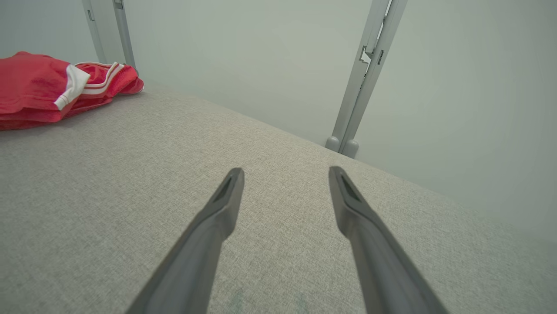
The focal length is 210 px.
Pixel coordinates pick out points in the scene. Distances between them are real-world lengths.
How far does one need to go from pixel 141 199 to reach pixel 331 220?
19.0 cm

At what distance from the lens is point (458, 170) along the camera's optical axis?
547 mm

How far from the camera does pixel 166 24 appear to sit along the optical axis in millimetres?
767

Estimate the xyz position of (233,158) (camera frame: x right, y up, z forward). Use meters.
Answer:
(-0.060, -0.003, 0.283)

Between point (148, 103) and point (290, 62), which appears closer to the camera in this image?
point (148, 103)

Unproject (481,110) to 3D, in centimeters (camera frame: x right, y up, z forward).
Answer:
(45.7, 10.2, 47.1)

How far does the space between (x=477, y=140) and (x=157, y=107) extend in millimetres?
698

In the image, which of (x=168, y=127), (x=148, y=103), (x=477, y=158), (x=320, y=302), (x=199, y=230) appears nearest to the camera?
(x=199, y=230)

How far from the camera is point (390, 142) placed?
60.1 centimetres

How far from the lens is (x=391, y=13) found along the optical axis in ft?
1.545

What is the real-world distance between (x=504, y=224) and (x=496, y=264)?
0.317 ft

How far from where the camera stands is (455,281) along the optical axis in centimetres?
18.6

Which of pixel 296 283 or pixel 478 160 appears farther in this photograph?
pixel 478 160

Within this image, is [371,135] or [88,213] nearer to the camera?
[88,213]

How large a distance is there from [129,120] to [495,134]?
742mm

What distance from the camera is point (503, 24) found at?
0.393 metres

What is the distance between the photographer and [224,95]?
0.785 metres

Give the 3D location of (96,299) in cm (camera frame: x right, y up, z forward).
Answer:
(-12.3, -9.7, 13.9)

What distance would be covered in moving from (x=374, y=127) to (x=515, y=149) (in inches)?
12.27

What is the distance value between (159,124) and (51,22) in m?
0.791

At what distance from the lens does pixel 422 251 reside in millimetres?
208

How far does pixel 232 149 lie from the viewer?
300 millimetres

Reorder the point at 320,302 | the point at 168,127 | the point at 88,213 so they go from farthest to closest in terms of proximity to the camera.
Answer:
the point at 168,127 > the point at 88,213 > the point at 320,302
